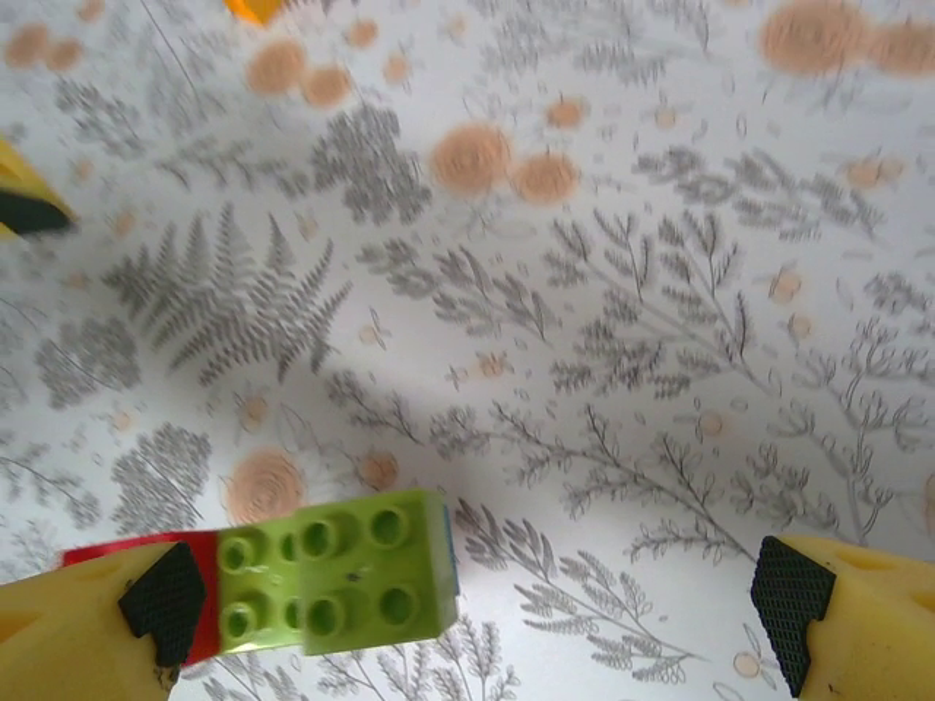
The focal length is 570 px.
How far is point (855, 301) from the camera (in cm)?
23.3
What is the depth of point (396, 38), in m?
0.329
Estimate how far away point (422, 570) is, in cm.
12.3
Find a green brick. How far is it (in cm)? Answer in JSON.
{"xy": [377, 583], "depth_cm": 12.3}
